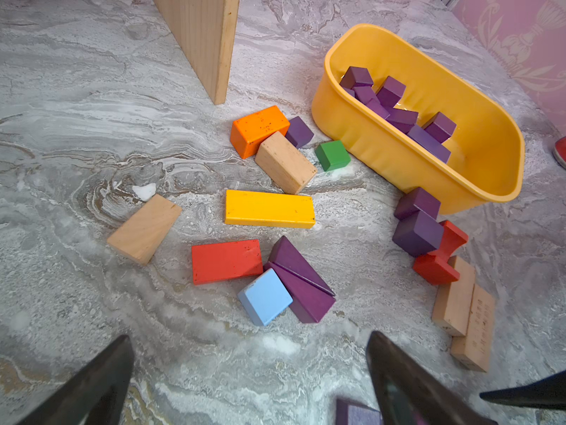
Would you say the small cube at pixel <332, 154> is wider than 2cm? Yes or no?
Yes
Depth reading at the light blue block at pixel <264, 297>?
Roughly 18.6cm
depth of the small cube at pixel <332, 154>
Roughly 28.0cm
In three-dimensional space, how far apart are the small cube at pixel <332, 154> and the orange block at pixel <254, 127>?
Roughly 9.8cm
